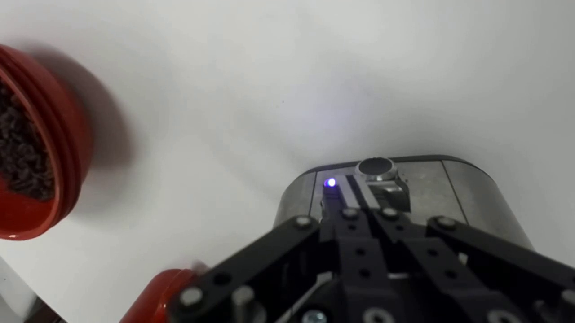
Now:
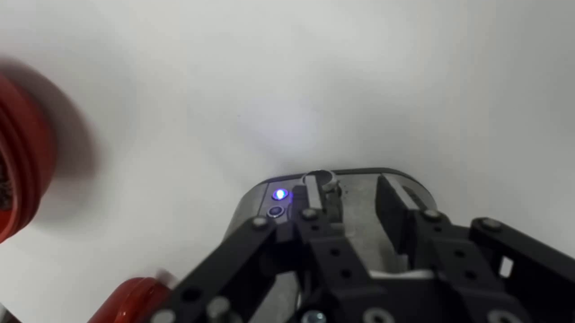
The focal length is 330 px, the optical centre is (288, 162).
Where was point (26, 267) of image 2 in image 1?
[62, 259]
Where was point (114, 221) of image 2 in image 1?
[151, 213]
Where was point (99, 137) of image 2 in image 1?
[136, 126]
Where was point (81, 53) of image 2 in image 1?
[118, 38]
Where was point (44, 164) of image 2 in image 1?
[84, 154]
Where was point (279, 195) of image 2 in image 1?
[331, 184]
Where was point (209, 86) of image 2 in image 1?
[253, 69]
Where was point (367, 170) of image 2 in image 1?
[427, 157]
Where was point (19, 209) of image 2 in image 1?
[61, 198]
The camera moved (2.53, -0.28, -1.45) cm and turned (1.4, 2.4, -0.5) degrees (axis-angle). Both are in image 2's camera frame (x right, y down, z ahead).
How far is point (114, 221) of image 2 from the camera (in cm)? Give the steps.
Same point in image 1: (151, 213)
Lens distortion: small
Without the rotation = (151, 213) rotated by (-1.4, -2.4, 0.5) degrees = (133, 221)
Shift in x = 133 - 114 = 19 px
Pixels from centre = 133 - 288 = -155 px
Depth = (focal length · move right - pixels from centre · move ahead) / shift = (330 · 2.53 - (-155) · (-1.45)) / 19 = (834.9 - 224.75) / 19 = 610.15 / 19 = 32.1 cm
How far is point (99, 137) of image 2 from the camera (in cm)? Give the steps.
Same point in image 1: (136, 126)
Lens distortion: small
Without the rotation = (136, 126) rotated by (-1.4, -2.4, 0.5) degrees = (120, 132)
Shift in x = 120 - 99 = 21 px
Pixels from centre = 120 - 288 = -168 px
Depth = (focal length · move right - pixels from centre · move ahead) / shift = (330 · 2.53 - (-168) · (-1.45)) / 21 = (834.9 - 243.6) / 21 = 591.3 / 21 = 28.2 cm
